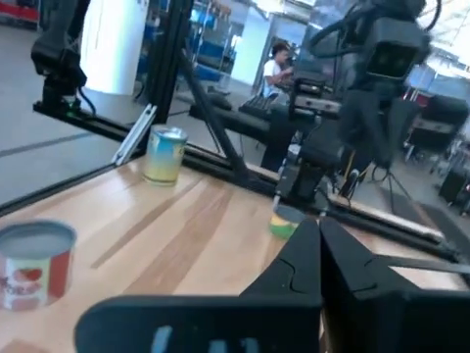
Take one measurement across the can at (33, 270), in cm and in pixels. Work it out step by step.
True span ~ 8.1 cm
Edges: (33, 222), (33, 308)
Span in the image = 308 - 222 = 86 px
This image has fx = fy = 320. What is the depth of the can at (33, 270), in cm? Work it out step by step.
Distance = focal length * true span / span in the image = 320 * 8.1 / 86 = 30.1 cm
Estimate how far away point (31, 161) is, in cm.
209.8
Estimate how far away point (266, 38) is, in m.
3.936
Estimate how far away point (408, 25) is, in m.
0.319
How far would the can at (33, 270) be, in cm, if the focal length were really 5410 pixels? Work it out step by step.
Distance = focal length * true span / span in the image = 5410 * 8.1 / 86 = 509.5 cm
